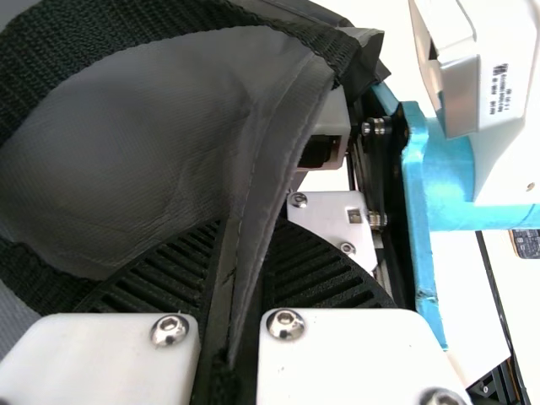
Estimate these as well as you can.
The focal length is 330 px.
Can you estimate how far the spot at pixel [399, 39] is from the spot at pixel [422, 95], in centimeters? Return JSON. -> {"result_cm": 8.8}
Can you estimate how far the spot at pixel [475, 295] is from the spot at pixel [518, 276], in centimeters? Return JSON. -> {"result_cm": 11.9}
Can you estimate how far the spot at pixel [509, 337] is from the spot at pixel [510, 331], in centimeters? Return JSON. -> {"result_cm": 1.0}
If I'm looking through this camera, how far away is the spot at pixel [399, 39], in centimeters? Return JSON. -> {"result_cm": 47.2}
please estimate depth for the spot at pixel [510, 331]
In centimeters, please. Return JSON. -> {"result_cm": 49.0}
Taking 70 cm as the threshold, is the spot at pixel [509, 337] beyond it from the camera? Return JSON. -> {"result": false}
